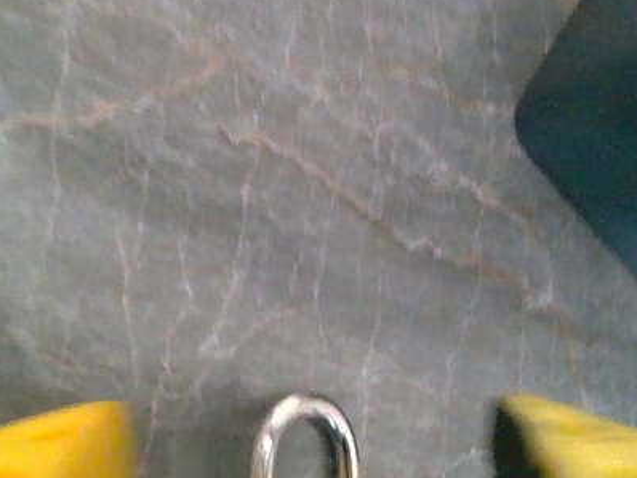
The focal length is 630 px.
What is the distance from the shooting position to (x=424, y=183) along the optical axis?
156 millimetres

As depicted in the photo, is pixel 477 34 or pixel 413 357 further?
pixel 477 34

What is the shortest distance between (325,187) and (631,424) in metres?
0.11

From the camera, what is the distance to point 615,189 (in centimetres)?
16.6

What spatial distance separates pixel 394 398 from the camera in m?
0.14

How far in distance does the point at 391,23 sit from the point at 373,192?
46 millimetres

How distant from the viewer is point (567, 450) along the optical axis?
76mm

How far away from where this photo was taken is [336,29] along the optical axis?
0.15 meters

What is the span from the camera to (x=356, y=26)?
6.02 inches

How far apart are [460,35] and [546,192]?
50 millimetres

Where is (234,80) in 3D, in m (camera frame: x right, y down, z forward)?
(-0.018, -0.034, 0.133)

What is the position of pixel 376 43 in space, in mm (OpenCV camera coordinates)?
(15, -49, 156)

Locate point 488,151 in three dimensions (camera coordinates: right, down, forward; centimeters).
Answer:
(4.6, -2.4, 16.9)

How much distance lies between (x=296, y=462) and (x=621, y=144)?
10.7cm

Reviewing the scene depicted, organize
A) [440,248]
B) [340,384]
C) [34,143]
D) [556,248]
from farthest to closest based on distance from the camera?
[556,248], [440,248], [340,384], [34,143]

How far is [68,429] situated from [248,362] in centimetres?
4.7

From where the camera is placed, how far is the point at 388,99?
15.4cm

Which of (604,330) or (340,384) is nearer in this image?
(340,384)

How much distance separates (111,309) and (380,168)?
7.0cm

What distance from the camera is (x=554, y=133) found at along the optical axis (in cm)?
16.5

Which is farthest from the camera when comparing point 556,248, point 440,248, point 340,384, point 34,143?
point 556,248

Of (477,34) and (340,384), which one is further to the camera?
(477,34)

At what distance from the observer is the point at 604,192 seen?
6.65 inches
